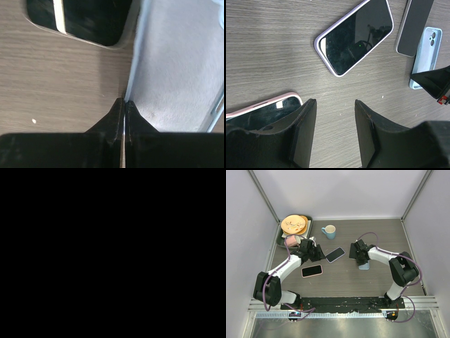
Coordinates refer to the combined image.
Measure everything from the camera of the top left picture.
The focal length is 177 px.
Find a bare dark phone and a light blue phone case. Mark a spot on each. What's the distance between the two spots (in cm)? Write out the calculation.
Bare dark phone: pixel (82, 6), depth ~ 10.9 cm
Light blue phone case: pixel (195, 56), depth ~ 12.7 cm
Difference in the image plane ~ 8.2 cm
Depth difference = 12.7 - 10.9 = 1.8 cm
Total distance = sqrt(difference in the image plane**2 + depth difference**2) = sqrt(8.2**2 + 1.8**2) = 8.4 cm
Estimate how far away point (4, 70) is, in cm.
14.8
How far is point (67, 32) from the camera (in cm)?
12.0
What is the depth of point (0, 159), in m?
0.031
